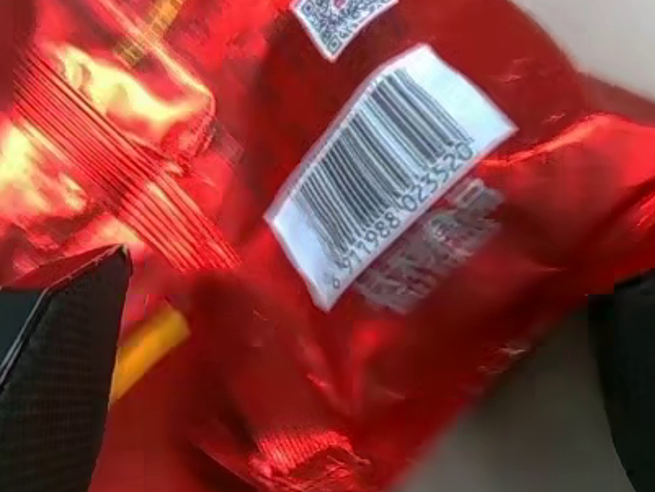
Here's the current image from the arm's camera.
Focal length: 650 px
Q: Work out how far the spot at (180, 257) is from the camera's viewpoint.
A: It's roughly 4.5 in from the lens.
Q: Please tell me the depth of the spot at (286, 58) as seen from the camera.
A: Around 4.1 in.
Q: Guess how far the spot at (597, 183) is from the lens.
A: The camera is 3.0 in from the spot at (597, 183).
